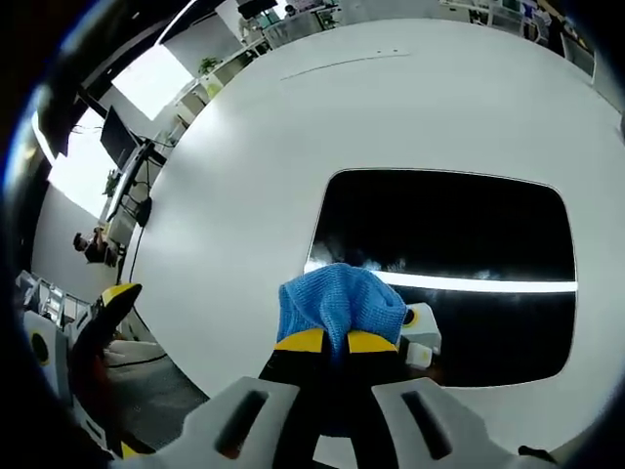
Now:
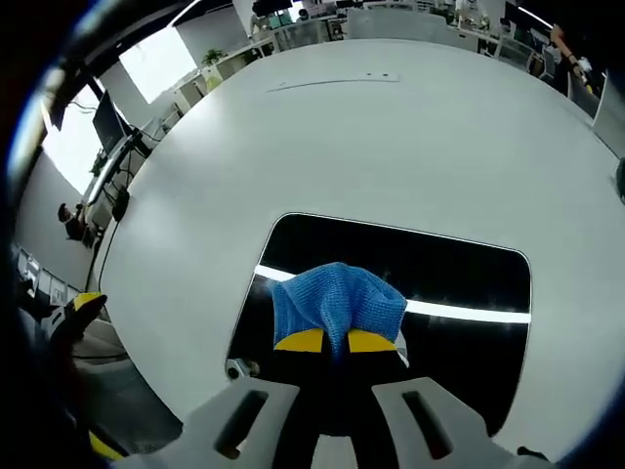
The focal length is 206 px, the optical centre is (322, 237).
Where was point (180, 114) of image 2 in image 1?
[185, 125]
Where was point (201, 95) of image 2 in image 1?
[203, 103]
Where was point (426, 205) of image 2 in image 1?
[460, 152]
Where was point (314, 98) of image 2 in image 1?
[330, 78]
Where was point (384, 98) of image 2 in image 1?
[397, 70]
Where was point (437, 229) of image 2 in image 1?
[474, 170]
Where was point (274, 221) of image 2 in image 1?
[321, 182]
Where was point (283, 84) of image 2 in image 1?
[294, 72]
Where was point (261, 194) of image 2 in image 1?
[301, 163]
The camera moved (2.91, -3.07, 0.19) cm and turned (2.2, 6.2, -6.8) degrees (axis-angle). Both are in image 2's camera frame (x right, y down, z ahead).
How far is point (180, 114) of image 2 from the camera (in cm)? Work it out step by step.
Match in image 1: (185, 125)
Lens distortion: too large to triangulate
Depth ≈ 315.0 cm
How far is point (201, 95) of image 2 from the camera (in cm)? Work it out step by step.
Match in image 1: (203, 103)
Lens distortion: too large to triangulate
Depth ≈ 312.3 cm
